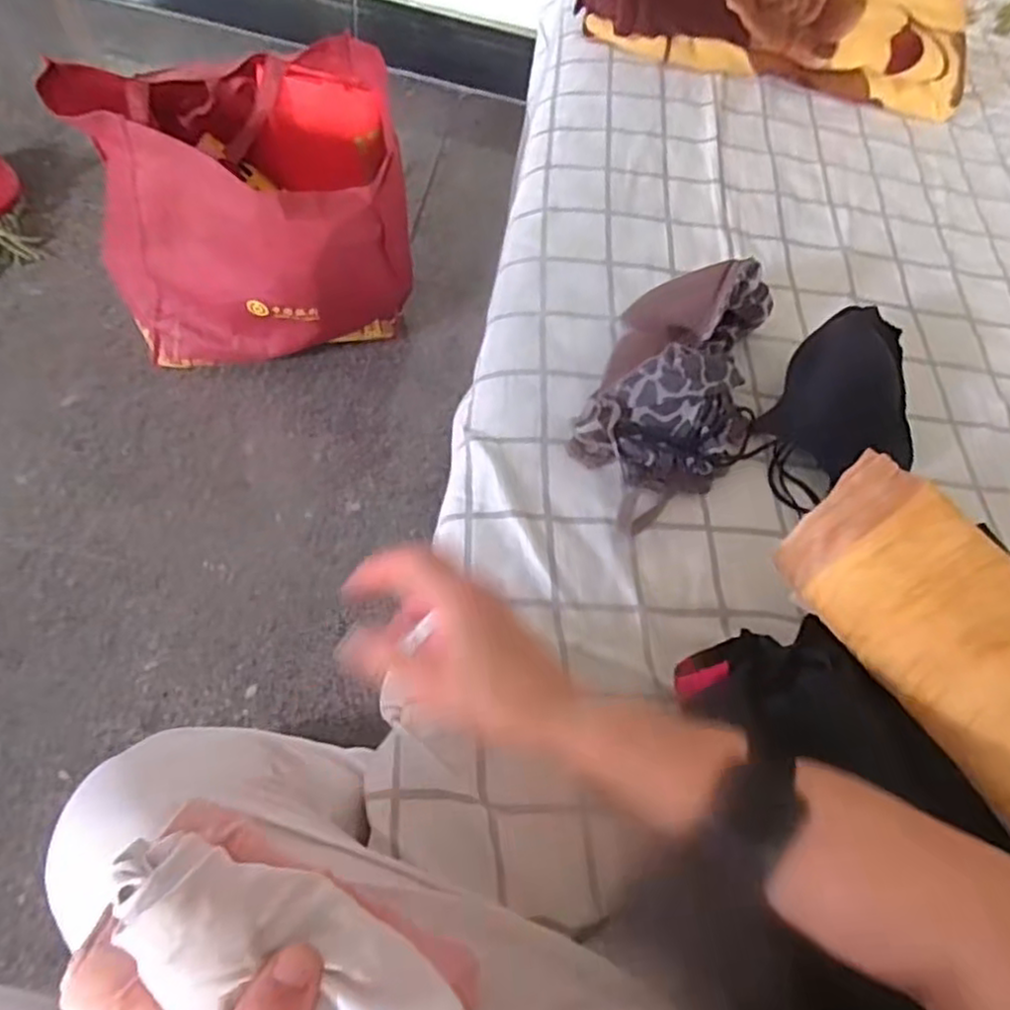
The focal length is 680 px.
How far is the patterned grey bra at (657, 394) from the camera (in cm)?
56.7
